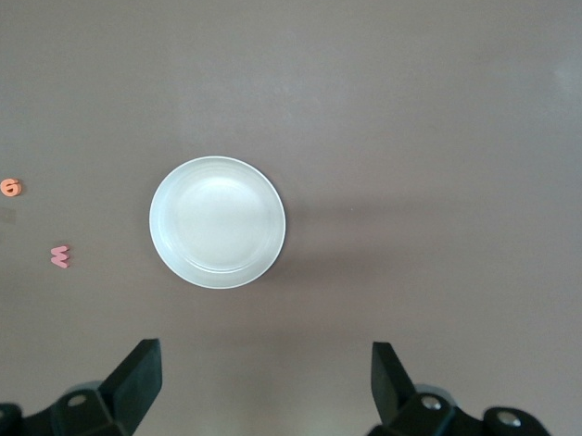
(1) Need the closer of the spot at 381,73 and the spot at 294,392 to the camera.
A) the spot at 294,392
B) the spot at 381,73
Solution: B
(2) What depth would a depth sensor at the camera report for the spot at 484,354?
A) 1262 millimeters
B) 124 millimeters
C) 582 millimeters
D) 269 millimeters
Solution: C
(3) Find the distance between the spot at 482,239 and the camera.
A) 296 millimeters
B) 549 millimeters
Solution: B
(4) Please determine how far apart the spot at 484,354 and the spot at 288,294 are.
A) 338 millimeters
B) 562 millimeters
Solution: A
